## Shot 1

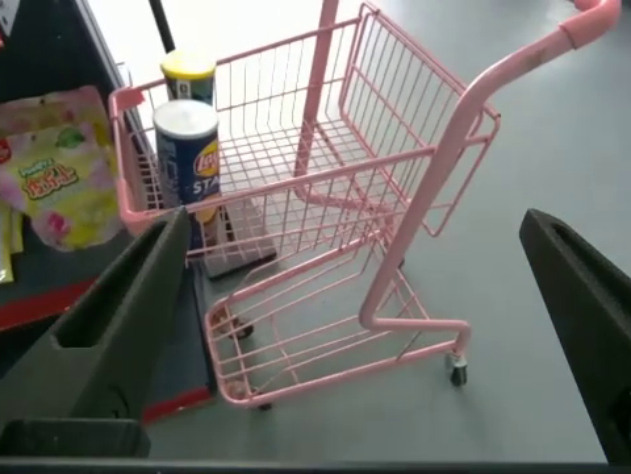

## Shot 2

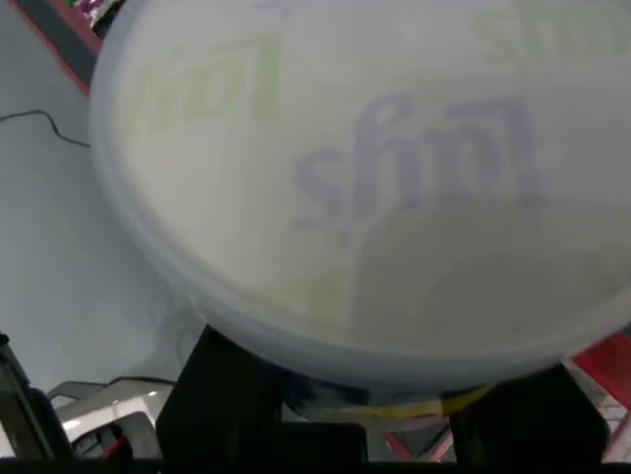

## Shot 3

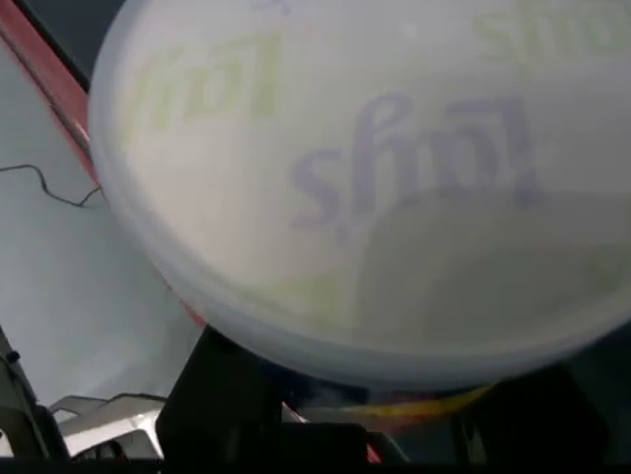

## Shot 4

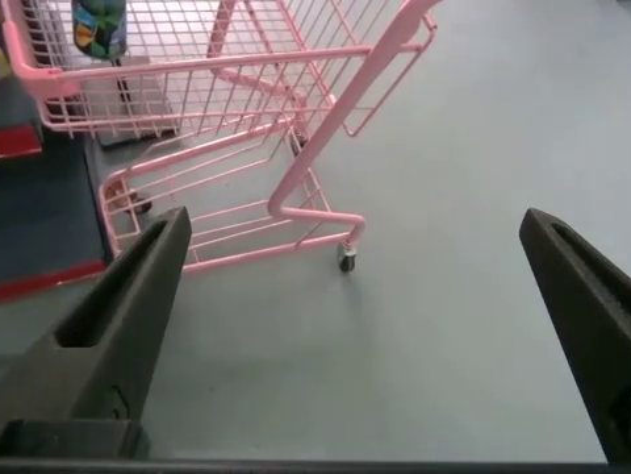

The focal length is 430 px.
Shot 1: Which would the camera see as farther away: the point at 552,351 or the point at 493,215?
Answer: point at 493,215
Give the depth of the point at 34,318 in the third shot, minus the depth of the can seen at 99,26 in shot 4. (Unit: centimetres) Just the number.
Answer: 69.0
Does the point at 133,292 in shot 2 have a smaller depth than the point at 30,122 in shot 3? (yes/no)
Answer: Yes.
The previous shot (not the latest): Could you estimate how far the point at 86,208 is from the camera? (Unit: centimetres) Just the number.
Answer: 136.5
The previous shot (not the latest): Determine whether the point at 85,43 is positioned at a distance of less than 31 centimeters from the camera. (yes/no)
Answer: No.
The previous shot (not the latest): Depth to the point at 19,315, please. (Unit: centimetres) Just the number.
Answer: 123.5
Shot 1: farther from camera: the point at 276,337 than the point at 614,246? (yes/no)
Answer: No.
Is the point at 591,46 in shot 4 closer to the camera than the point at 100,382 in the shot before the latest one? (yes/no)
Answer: No.
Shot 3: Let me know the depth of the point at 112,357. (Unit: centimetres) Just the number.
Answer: 117.1
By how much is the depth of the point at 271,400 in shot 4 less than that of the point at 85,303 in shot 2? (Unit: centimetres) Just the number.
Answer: 19.8
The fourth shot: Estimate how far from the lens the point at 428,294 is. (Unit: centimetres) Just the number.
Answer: 124.6
